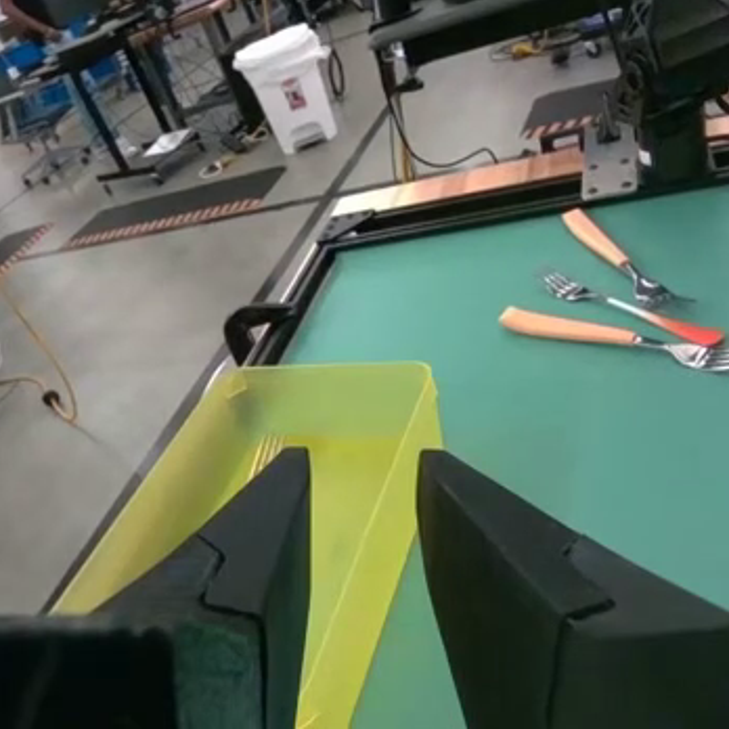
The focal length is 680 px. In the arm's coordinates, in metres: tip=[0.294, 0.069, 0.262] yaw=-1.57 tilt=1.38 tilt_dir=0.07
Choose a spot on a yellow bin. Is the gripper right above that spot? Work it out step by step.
Yellow bin: at (350, 411)
Spot straight below the gripper: below the picture
Error right in the picture ≈ -0.056 m
Error up in the picture ≈ 0.332 m
Picture right, in the arm's axes = (cos(yaw), sin(yaw)) = (cos(-1.57), sin(-1.57)) = (0.001, -1.000)
Picture up, in the arm's axes = (-sin(yaw), cos(yaw)) = (1.000, 0.001)
Move = error right · picture right + error up · picture up = -0.056 · (0.001, -1.000) + 0.332 · (1.000, 0.001) = (0.332, 0.056) m
Goal = tip + move = (0.294, 0.069) + (0.332, 0.056) = (0.626, 0.125) m
Length of the move = √(0.332² + 0.056²) = 0.337 m
Lined up (within 0.02 m)? 0.337 ≥ 0.02, so no
